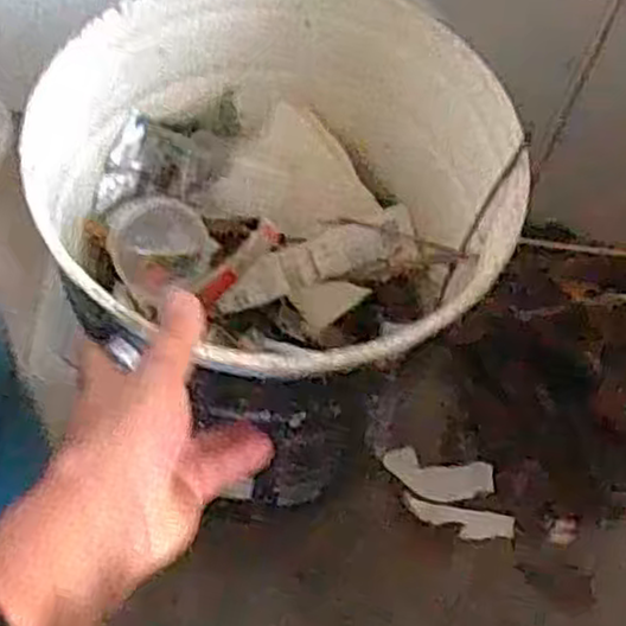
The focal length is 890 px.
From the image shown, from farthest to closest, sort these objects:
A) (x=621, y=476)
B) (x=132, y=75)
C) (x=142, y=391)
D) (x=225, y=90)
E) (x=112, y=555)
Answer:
(x=621, y=476), (x=225, y=90), (x=132, y=75), (x=142, y=391), (x=112, y=555)

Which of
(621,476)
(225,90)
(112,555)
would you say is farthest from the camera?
(621,476)

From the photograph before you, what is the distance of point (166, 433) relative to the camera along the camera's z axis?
38.0 cm

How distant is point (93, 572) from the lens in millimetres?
327

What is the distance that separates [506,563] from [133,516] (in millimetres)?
484

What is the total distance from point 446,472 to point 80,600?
50.0 centimetres

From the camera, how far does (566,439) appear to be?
0.784m

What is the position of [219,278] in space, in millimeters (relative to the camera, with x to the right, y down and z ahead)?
(-66, -25, 634)

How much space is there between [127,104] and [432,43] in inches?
8.57

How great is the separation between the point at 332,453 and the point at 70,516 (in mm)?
438

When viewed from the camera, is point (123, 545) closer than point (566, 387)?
Yes

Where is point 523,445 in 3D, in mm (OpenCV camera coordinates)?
(183, 115, 784)

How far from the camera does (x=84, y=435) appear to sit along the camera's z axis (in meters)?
0.370

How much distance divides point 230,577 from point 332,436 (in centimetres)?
14.3

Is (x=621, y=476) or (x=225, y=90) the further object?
(x=621, y=476)

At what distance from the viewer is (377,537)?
750 mm

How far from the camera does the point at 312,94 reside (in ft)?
2.251

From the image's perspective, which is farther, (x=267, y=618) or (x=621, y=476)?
(x=621, y=476)

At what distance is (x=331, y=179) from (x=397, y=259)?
0.263 feet

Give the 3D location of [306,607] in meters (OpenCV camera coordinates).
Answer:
(-0.005, 0.236, 0.715)

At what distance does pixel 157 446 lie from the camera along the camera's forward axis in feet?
1.227

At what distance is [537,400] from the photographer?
0.789 meters

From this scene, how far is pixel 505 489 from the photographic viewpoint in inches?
30.51
